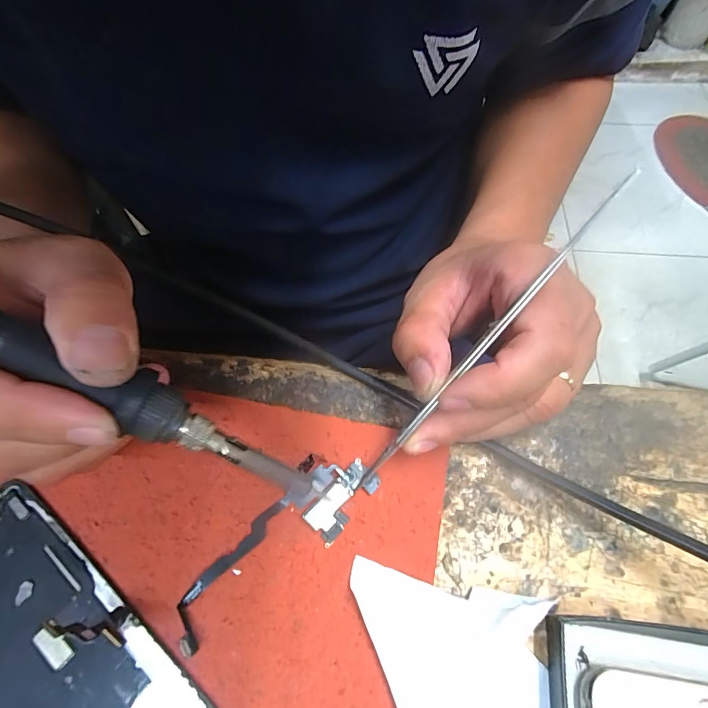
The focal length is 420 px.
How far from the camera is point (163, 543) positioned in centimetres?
17.7

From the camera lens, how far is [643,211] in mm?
1277

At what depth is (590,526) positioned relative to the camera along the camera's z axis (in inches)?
7.17

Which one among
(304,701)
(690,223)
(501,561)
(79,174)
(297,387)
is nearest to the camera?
(304,701)

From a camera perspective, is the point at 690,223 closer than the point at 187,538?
No

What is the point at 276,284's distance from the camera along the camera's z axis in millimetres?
332

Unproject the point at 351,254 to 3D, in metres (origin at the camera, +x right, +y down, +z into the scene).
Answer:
(-0.002, -0.079, 0.336)

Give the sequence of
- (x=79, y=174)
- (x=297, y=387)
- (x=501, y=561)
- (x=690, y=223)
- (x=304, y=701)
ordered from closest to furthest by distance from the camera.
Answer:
(x=304, y=701) < (x=501, y=561) < (x=297, y=387) < (x=79, y=174) < (x=690, y=223)

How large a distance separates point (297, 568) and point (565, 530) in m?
0.115

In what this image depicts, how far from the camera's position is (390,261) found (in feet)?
1.140

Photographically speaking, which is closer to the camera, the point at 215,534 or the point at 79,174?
the point at 215,534

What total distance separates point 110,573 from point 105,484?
0.123 feet

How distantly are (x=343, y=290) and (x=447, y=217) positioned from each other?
10.9cm

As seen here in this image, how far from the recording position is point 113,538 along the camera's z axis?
0.178m

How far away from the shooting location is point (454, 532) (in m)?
0.182

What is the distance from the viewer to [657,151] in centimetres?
134.3

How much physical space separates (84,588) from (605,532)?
0.215 m

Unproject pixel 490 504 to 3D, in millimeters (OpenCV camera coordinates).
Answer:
(60, 67, 188)

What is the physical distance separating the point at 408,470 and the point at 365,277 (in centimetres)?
19.6

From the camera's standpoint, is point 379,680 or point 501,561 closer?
point 379,680

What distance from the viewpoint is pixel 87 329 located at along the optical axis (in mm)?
126

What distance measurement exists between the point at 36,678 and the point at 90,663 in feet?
0.059

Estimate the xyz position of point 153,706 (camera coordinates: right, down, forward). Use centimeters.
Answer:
(-7.1, 12.5, 15.0)
